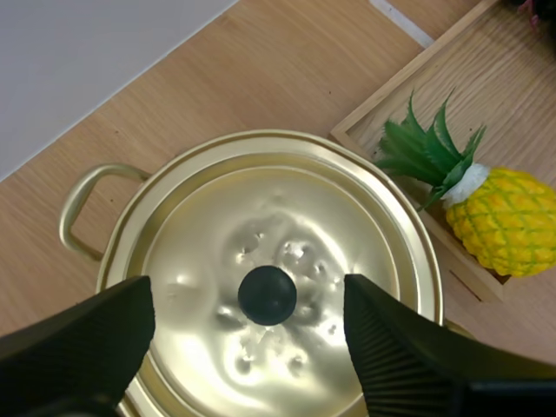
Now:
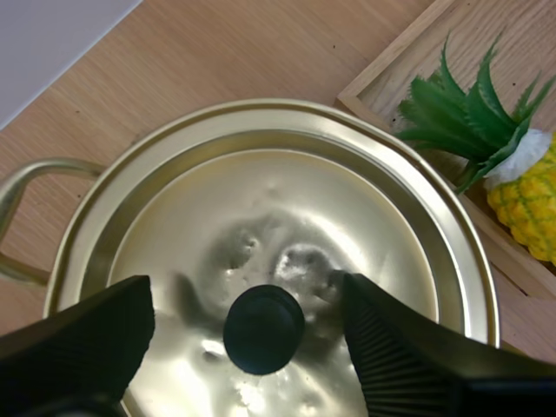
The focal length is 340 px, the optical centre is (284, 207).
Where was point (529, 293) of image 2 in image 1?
[481, 298]
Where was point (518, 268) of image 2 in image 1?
[470, 275]
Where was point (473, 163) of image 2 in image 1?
[433, 188]
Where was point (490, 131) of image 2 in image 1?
[444, 163]
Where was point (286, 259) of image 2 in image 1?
[285, 248]
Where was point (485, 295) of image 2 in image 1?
[433, 283]
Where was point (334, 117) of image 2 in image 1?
[326, 146]
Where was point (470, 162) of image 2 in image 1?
[433, 187]
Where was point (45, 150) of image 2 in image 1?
[87, 162]
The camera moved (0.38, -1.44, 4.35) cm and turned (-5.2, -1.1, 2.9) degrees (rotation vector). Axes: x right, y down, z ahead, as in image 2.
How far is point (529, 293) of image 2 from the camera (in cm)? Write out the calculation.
Match in image 1: (481, 298)
Lens distortion: small
Corrected for the turn = (481, 298) rotated by (5.2, 1.1, -2.9) degrees = (490, 256)
Shift in x = 490 − 529 = -39 px
Pixels from centre = 490 − 284 = 206 px
Depth = (focal length × move right − pixels from centre × move ahead) / shift = (340 × 0.38 − 206 × 4.35) / (-39) = (129.2 − 896.1) / (-39) = -766.9 / (-39) = 19.7 cm
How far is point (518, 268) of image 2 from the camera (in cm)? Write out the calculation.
Match in image 1: (470, 275)
Lens distortion: small
Corrected for the turn = (470, 275) rotated by (5.2, 1.1, -2.9) degrees = (479, 234)
Shift in x = 479 − 518 = -39 px
Pixels from centre = 479 − 284 = 195 px
Depth = (focal length × move right − pixels from centre × move ahead) / shift = (340 × 0.38 − 195 × 4.35) / (-39) = (129.2 − 848.25) / (-39) = -719.05 / (-39) = 18.4 cm
